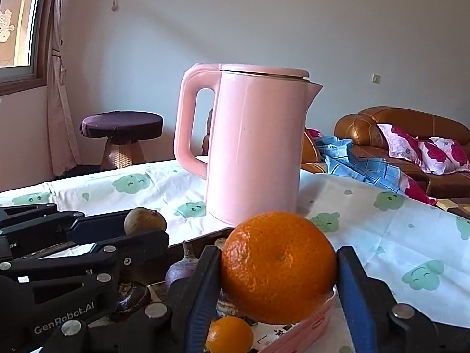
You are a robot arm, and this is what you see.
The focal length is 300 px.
Were the two exactly the same model, which would appear tinier in this gripper's view, the pink kettle or the orange located at [277, 261]?
the pink kettle
Would the camera flash's light be weaker by the time it reached the pink kettle than at the orange located at [277, 261]?
yes
With y growing downward, would a filter keeping objects whose y is smaller than the y of the pink kettle keep the orange located at [277, 261]?
no
